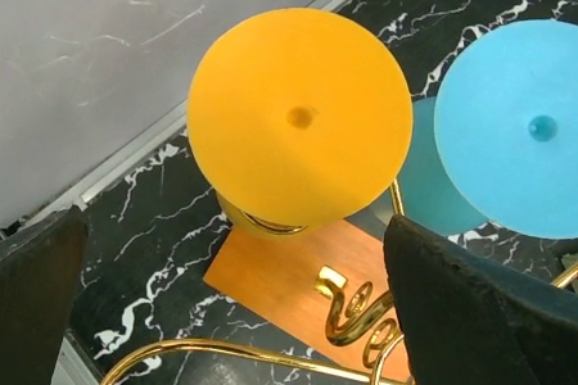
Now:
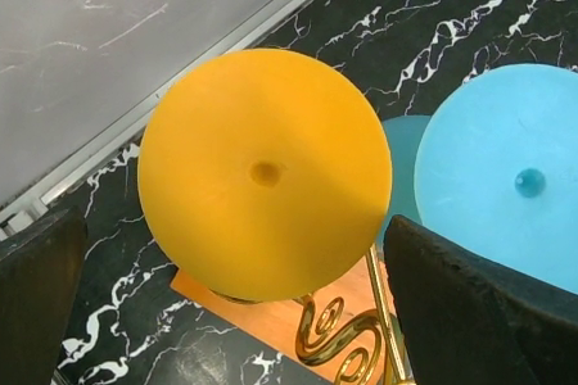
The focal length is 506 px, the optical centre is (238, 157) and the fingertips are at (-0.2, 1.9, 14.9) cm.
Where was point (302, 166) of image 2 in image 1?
[332, 110]
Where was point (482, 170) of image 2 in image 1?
[497, 117]
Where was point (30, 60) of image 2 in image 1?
[80, 52]
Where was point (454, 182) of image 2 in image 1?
[471, 128]
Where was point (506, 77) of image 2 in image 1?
[517, 31]
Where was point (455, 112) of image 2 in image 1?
[469, 64]
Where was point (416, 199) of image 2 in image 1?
[436, 143]
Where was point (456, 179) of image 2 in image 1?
[473, 125]
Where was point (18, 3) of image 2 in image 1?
out of view
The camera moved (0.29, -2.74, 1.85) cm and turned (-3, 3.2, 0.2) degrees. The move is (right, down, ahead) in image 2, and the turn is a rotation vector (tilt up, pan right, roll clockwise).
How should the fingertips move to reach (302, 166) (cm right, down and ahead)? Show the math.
In image 1: (332, 110)
Lens distortion: small
With the camera's turn undone = (332, 110) rotated by (3, -3.2, -0.2) degrees = (303, 83)
Disparity in y = 83 - 166 = -83 px
Pixels from centre = 83 - 157 = -74 px
Depth = (focal length · move down - pixels from centre · move ahead) / disparity = (506 · (-2.74) - (-74) · 1.85) / (-83) = (-1386.44 - (-136.9)) / (-83) = -1249.54 / (-83) = 15.1 cm
Right of the camera = (x - centre x) · depth / focal length = (302 - 238) · 15.1 / 506 = 1.9 cm
Down from the camera = (y - centre y) · depth / focal length = (166 - 157) · 15.1 / 506 = 0.3 cm
From the fingertips = (right, down, depth) - fingertips = (1.9, 0.3, 15.1) - (-0.2, 1.9, 14.9) = (2.1, -1.6, 0.2) cm
Between the fingers? maybe
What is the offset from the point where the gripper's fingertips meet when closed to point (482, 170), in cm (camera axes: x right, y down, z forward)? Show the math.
In image 1: (497, 117)
Lens distortion: small
With the camera's turn undone = (497, 117) rotated by (3, -3.2, -0.2) degrees = (463, 91)
Disparity in y = 91 - 170 = -79 px
Pixels from centre = 91 - 157 = -66 px
Depth = (focal length · move down - pixels from centre · move ahead) / disparity = (506 · (-2.74) - (-66) · 1.85) / (-79) = (-1386.44 - (-122.1)) / (-79) = -1264.34 / (-79) = 16.0 cm
Right of the camera = (x - centre x) · depth / focal length = (482 - 238) · 16.0 / 506 = 7.7 cm
Down from the camera = (y - centre y) · depth / focal length = (170 - 157) · 16.0 / 506 = 0.4 cm
From the fingertips = (right, down, depth) - fingertips = (7.7, 0.4, 16.0) - (-0.2, 1.9, 14.9) = (7.9, -1.5, 1.1) cm
Between the fingers? no
